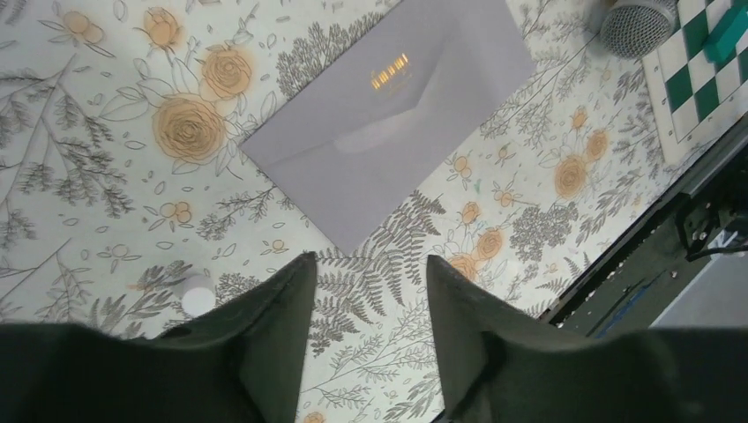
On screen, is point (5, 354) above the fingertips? no
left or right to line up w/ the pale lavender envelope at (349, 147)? left
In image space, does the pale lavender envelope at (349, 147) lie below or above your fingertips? above
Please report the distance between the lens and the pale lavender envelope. 10.4 inches
